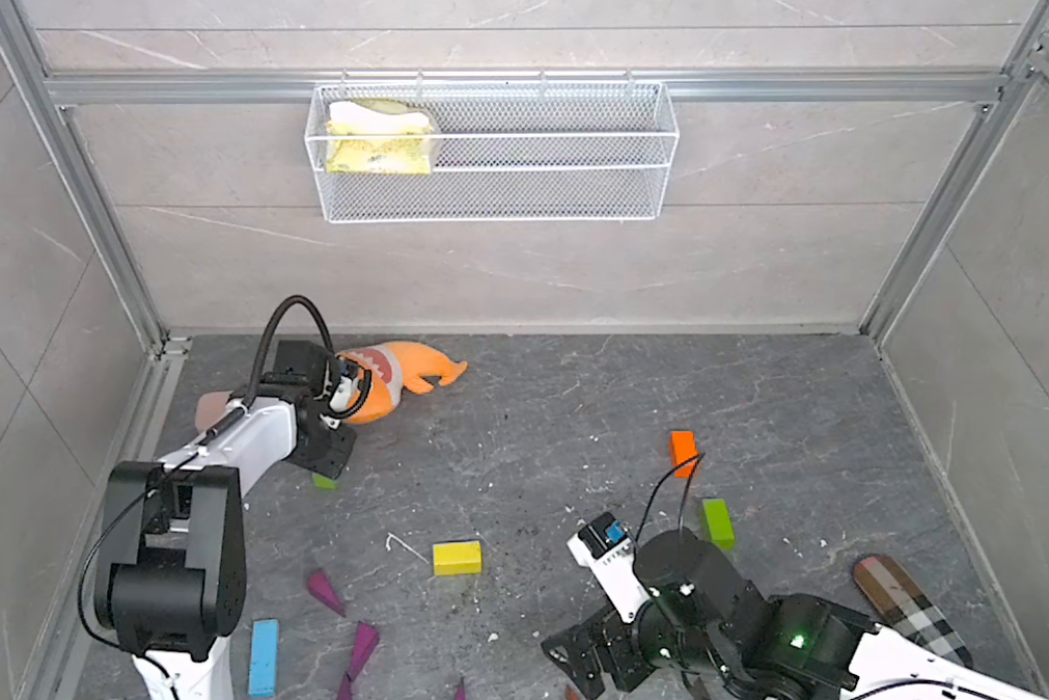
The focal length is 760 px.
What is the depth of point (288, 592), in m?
0.944
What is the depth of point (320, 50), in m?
0.910
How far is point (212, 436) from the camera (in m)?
0.642
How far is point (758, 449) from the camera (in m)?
1.088
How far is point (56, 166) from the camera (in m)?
0.994
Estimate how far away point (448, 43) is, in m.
0.910
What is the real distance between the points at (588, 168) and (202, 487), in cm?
58.6
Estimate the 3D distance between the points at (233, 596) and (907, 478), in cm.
92.1
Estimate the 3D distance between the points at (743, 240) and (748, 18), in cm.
33.1
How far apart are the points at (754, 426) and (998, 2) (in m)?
0.586
